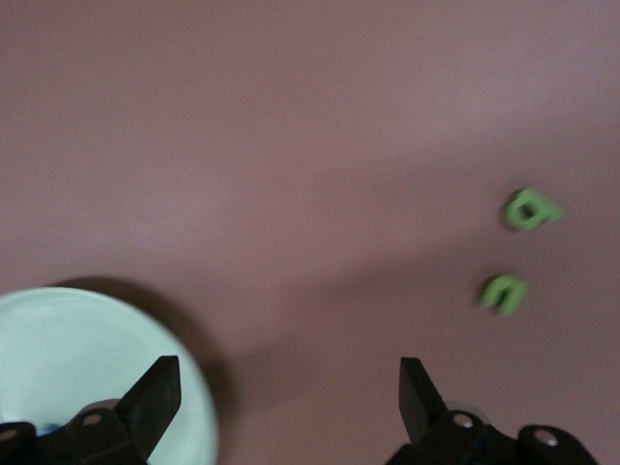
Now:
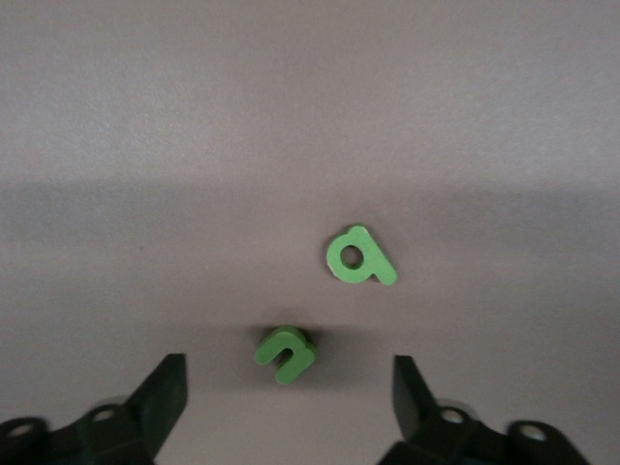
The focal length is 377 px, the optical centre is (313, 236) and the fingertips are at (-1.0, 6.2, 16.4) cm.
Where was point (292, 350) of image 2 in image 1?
[508, 288]
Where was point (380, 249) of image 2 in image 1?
[544, 198]
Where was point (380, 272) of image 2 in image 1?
[549, 214]
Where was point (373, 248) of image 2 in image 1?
[539, 199]
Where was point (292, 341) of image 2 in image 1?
[509, 280]
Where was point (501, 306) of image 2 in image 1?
out of view
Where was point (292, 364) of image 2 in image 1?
[512, 297]
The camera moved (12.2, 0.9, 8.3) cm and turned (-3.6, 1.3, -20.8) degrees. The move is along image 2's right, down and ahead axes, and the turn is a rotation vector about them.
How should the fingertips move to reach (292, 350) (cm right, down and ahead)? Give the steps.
Same point in image 1: (508, 288)
Lens distortion: small
With the camera's turn undone = (508, 288) rotated by (3.6, -1.3, 20.8) degrees = (469, 327)
Disparity in x = 469 - 292 = 177 px
Pixels from centre = 469 - 313 = 156 px
Depth = (focal length * move right - pixels from centre * move ahead) / disparity = (377 * 12.2 - 156 * 8.3) / 177 = (4599.4 - 1294.8) / 177 = 3304.6 / 177 = 18.7 cm
Right of the camera = (x - centre x) * depth / focal length = (292 - 313) * 18.7 / 377 = -1.0 cm
Down from the camera = (y - centre y) * depth / focal length = (350 - 236) * 18.7 / 377 = 5.7 cm
Offset = (right, down, depth) - fingertips = (-1.0, 5.7, 18.7) - (-1.0, 6.2, 16.4) = (0.0, -0.5, 2.3) cm
Between the fingers? no
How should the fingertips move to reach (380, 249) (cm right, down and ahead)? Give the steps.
Same point in image 1: (544, 198)
Lens distortion: small
With the camera's turn undone = (544, 198) rotated by (3.6, -1.3, 20.8) degrees = (536, 257)
Disparity in x = 536 - 380 = 156 px
Pixels from centre = 536 - 313 = 223 px
Depth = (focal length * move right - pixels from centre * move ahead) / disparity = (377 * 12.2 - 223 * 8.3) / 156 = (4599.4 - 1850.9) / 156 = 2748.5 / 156 = 17.6 cm
Right of the camera = (x - centre x) * depth / focal length = (380 - 313) * 17.6 / 377 = 3.1 cm
Down from the camera = (y - centre y) * depth / focal length = (249 - 236) * 17.6 / 377 = 0.6 cm
Offset = (right, down, depth) - fingertips = (3.1, 0.6, 17.6) - (-1.0, 6.2, 16.4) = (4.1, -5.6, 1.2) cm
Between the fingers? no
